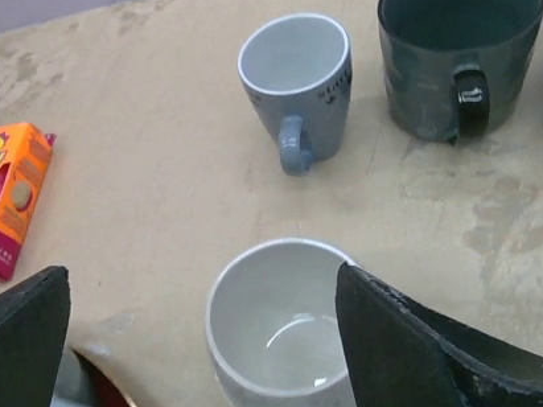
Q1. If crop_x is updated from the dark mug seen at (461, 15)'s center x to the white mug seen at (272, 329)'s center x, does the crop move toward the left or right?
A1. left

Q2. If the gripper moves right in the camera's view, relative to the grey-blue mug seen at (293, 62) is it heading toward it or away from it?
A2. toward it

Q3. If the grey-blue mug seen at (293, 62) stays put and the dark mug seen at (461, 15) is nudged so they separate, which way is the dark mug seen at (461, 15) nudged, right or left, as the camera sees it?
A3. right

